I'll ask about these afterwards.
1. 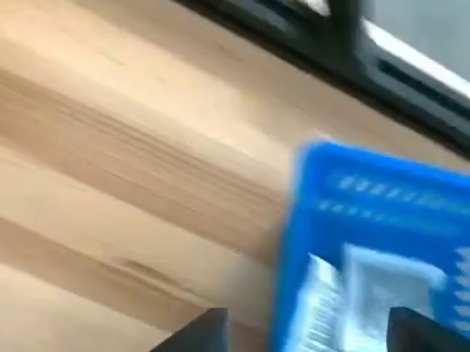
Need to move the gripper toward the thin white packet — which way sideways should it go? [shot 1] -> right
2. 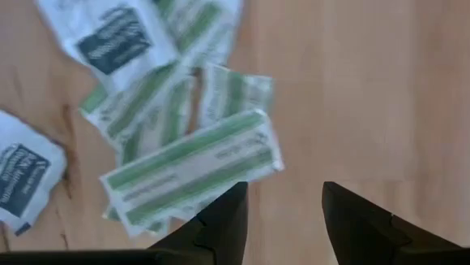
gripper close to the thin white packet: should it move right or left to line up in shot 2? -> left
